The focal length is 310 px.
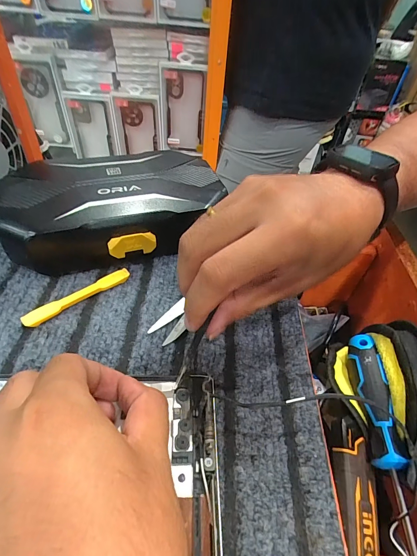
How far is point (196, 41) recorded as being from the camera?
0.610 m

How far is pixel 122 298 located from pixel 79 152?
672 mm

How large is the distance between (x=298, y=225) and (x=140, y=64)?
679 millimetres

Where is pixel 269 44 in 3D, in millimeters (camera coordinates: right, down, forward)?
(103, -398, 528)

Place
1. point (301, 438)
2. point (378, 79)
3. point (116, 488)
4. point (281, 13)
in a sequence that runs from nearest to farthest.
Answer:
point (116, 488), point (301, 438), point (281, 13), point (378, 79)

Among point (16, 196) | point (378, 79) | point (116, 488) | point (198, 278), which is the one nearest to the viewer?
point (116, 488)

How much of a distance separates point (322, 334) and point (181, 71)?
0.593 meters

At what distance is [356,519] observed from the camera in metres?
0.233

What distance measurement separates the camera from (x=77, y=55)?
64.0 cm

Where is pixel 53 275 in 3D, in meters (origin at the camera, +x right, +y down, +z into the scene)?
(-0.124, -0.002, 0.249)

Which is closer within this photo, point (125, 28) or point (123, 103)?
point (125, 28)

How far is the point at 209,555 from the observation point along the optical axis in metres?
0.141

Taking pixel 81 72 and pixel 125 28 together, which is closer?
pixel 125 28

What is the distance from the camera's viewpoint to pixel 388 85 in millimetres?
1674

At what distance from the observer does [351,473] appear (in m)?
0.247

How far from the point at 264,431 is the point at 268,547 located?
0.052m

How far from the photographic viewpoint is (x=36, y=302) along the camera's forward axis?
0.231 meters

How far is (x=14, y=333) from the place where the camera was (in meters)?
0.213

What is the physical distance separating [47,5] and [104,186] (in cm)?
57.4

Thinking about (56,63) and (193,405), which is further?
(56,63)

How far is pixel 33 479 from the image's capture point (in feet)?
0.303

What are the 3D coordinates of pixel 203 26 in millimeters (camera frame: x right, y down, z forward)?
(-9, -475, 585)

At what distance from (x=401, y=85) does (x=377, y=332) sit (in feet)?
6.529
